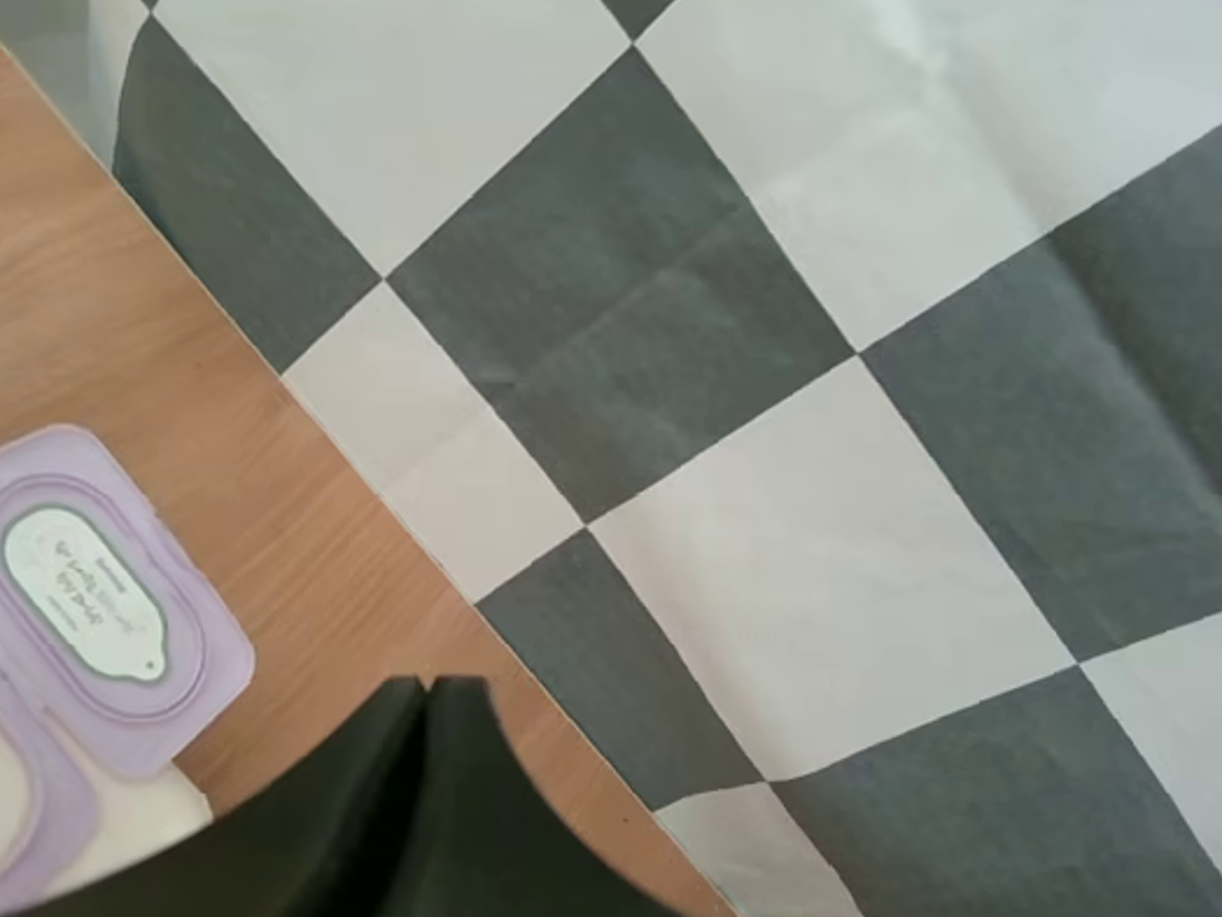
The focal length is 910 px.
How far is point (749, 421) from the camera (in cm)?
39.3
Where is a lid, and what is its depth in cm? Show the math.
Position in the image: (75, 591)
Edges: (6, 655), (167, 532)
Size in the image = √((167 − 6)² + (655 − 532)²) = 203 px
Physical size ≈ 6.7 cm
Depth = focal length × physical size / size in the image = 910 × 6.7 / 203 = 30.0 cm
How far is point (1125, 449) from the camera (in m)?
0.33
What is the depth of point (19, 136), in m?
0.42
